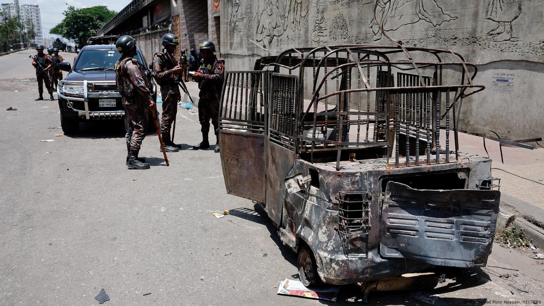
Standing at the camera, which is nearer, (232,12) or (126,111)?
(126,111)

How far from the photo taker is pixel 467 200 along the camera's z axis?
2.83 m

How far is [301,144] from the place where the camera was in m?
3.46

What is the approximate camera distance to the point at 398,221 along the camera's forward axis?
9.41ft

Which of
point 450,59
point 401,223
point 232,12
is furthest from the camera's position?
point 232,12

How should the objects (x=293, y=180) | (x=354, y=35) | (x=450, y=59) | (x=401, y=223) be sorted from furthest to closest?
(x=354, y=35)
(x=450, y=59)
(x=293, y=180)
(x=401, y=223)

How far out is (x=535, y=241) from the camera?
160 inches

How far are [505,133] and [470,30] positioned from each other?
78.7 inches

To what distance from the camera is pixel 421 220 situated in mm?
2852

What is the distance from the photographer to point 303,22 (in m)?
13.7

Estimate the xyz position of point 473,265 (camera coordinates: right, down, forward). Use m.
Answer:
(1.38, 0.77, 2.93)

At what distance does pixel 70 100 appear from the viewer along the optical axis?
28.1ft

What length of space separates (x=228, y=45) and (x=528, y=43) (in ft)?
47.9

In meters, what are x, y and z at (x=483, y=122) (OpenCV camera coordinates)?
(4.00, -0.58, 8.09)

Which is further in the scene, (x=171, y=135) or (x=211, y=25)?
(x=211, y=25)

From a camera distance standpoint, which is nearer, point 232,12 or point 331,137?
point 331,137

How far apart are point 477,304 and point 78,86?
8039mm

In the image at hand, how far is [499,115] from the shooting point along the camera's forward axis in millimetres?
7750

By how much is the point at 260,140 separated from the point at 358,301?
174 cm

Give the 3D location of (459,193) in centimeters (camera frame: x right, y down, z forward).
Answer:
(123, 26, 280)

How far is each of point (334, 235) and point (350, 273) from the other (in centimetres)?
27

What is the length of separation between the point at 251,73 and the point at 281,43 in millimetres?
11594

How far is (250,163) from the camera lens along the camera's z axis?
14.0ft
